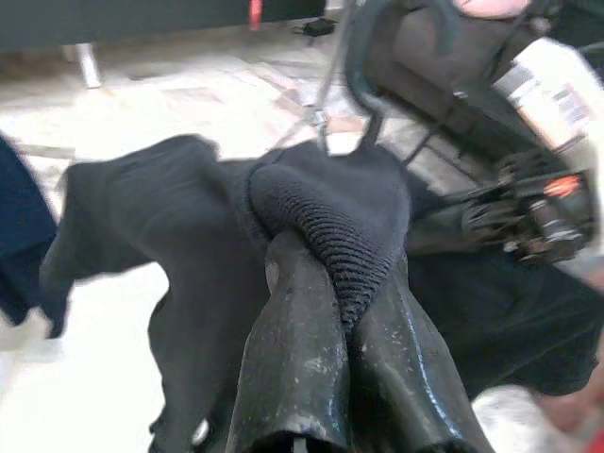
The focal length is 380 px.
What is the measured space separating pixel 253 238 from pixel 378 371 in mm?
52

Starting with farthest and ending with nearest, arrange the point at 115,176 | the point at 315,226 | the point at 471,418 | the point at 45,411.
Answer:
1. the point at 45,411
2. the point at 115,176
3. the point at 315,226
4. the point at 471,418

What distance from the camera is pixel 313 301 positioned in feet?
0.201

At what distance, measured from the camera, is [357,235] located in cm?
7.3

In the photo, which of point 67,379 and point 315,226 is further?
point 67,379

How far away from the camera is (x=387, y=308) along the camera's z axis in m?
0.062

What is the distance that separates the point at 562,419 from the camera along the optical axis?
901 millimetres

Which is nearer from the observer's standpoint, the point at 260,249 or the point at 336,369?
the point at 336,369

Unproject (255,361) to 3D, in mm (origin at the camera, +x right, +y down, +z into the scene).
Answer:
(-7, 20, 58)

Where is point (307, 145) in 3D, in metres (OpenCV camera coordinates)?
(0.002, -0.029, 0.129)

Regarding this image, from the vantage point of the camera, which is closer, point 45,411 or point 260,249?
point 260,249

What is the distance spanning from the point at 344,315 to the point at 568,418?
1.131 meters

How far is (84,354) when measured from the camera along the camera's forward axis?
0.802 meters

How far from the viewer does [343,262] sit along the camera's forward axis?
2.67 inches

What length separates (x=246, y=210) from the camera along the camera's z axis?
9.9 cm

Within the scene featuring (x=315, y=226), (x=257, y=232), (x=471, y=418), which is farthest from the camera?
(x=257, y=232)

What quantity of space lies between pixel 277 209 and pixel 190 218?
0.053 metres

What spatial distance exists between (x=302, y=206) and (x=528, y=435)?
3.521 feet

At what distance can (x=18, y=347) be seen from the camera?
0.789 meters

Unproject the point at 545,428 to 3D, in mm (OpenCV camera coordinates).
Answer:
(579, 472, 895)

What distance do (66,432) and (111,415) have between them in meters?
0.078

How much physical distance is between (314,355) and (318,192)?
0.041 meters

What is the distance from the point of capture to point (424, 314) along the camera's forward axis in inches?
2.59
